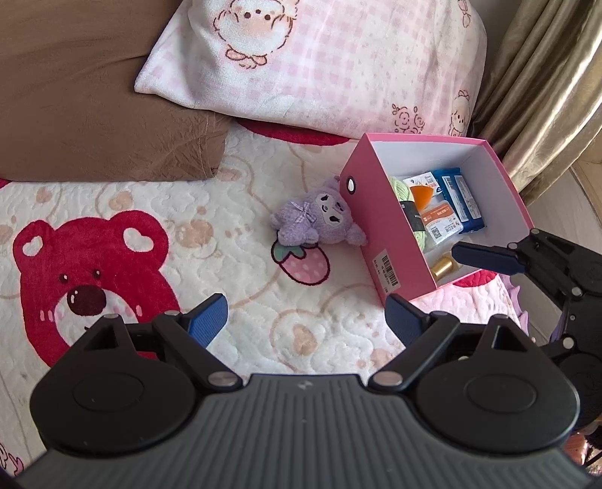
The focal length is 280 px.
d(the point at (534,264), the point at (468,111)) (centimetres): 51.5
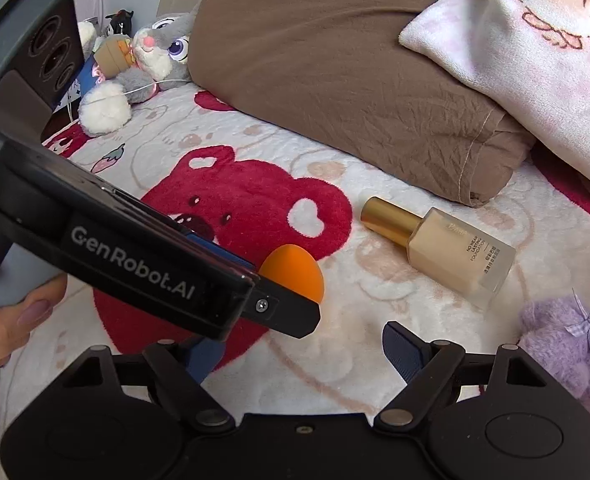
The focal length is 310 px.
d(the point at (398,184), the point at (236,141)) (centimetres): 20.0
